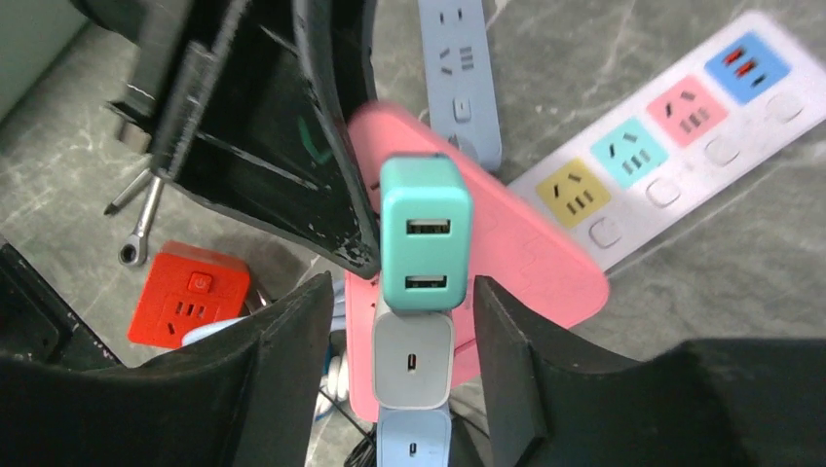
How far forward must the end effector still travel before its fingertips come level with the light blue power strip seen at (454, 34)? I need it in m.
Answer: 0.210 m
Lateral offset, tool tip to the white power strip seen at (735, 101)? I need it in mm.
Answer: 193 mm to the right
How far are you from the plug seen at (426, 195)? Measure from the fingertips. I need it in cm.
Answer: 4.4 cm
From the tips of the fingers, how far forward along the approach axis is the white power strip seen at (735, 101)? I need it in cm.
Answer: 13.9 cm
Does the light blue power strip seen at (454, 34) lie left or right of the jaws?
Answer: Right
